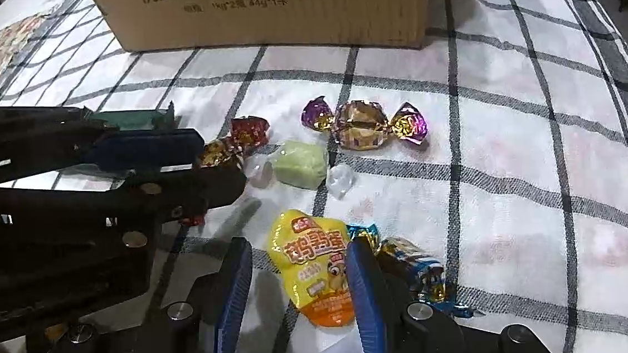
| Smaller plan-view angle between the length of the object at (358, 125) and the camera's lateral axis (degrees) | 10 |
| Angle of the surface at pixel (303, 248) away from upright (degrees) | 84 |
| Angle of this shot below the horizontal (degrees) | 59 |
